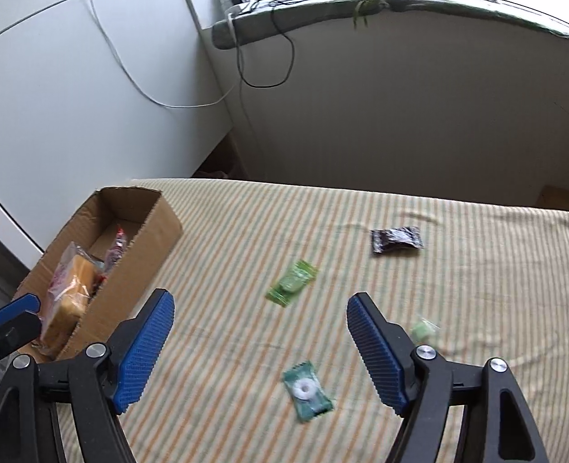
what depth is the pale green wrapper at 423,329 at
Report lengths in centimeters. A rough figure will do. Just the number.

20

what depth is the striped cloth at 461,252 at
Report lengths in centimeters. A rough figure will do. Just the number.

24

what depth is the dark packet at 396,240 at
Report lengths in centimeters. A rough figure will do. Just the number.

26

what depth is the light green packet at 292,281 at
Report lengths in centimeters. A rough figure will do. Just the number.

27

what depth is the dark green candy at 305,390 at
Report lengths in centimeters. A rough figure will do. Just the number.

19

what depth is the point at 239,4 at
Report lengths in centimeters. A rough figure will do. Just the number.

59

